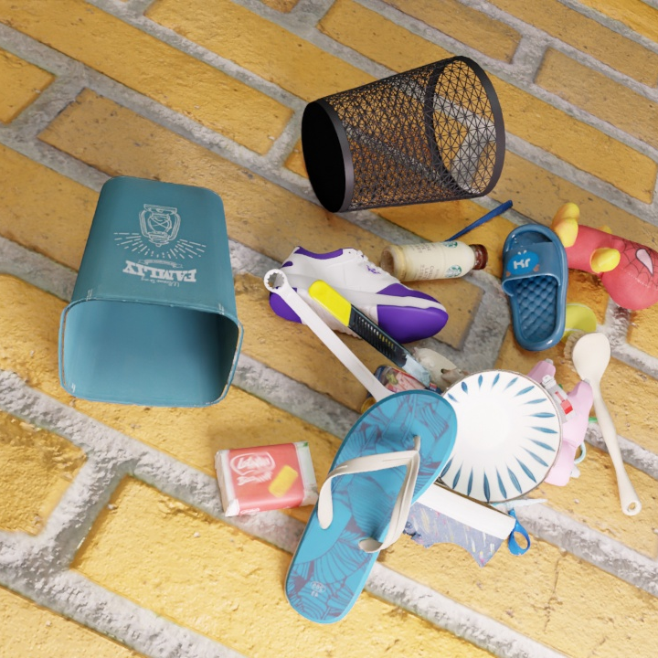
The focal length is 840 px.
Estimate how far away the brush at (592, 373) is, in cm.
118.2
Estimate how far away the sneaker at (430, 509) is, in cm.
102.2
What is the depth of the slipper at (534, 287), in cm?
125.7
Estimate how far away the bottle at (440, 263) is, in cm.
125.0
